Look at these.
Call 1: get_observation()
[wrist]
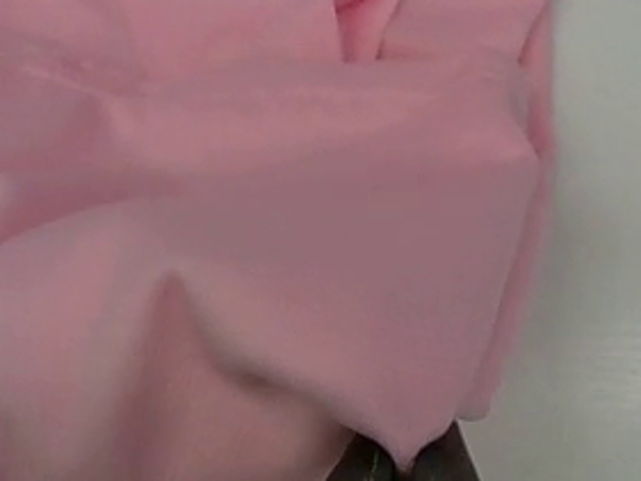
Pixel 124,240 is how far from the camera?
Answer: 5.9 in.
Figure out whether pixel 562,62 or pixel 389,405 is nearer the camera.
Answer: Going with pixel 389,405.
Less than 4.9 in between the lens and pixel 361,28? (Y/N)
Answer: N
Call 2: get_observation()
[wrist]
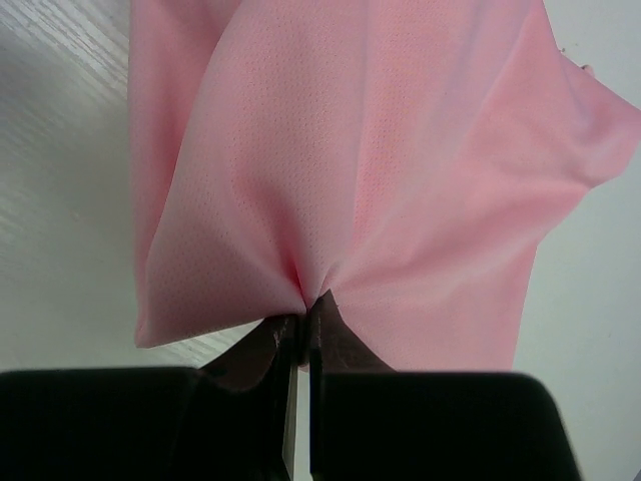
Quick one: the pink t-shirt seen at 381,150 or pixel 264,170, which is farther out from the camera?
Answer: The pink t-shirt seen at 381,150.
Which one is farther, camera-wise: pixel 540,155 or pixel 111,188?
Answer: Pixel 540,155 is further.
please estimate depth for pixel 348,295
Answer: Looks like 6.6 in.
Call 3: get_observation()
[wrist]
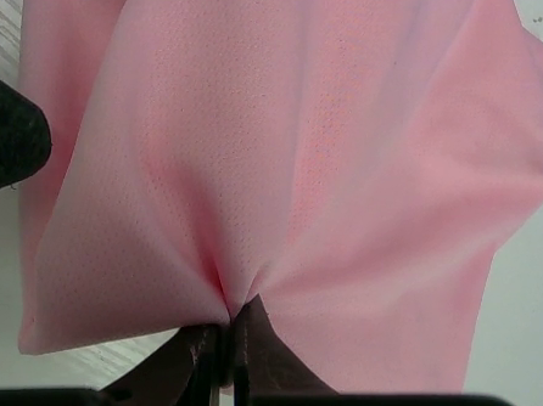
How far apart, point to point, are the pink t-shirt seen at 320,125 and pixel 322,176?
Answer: It's about 0.6 in.
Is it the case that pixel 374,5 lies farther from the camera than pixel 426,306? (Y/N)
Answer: N
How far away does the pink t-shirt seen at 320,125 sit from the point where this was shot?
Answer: Close to 5.6 in.
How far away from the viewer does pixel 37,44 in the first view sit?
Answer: It's 11.8 in away.
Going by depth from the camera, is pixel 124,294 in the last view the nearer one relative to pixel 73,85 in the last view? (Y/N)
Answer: Y
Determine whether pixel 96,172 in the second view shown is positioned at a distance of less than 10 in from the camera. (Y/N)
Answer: Y
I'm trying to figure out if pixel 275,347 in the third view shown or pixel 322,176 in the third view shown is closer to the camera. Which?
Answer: Pixel 275,347 in the third view shown, it seems.
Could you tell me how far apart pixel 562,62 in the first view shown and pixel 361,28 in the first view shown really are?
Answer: approx 2.6 in
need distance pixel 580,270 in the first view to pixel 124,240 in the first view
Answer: Roughly 6.6 in in a straight line.
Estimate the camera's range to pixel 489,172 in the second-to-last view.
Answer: Roughly 7.4 in from the viewpoint.
